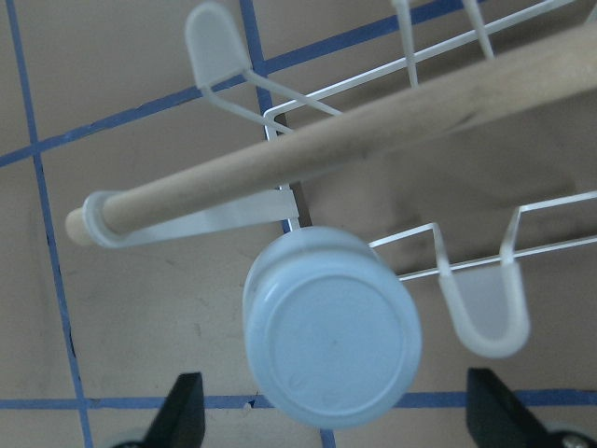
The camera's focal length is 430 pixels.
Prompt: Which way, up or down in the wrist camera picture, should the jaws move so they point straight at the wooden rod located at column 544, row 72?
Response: up

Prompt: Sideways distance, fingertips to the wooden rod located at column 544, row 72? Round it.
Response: 4 cm to the right

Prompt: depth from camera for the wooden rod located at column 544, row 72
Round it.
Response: around 9 cm

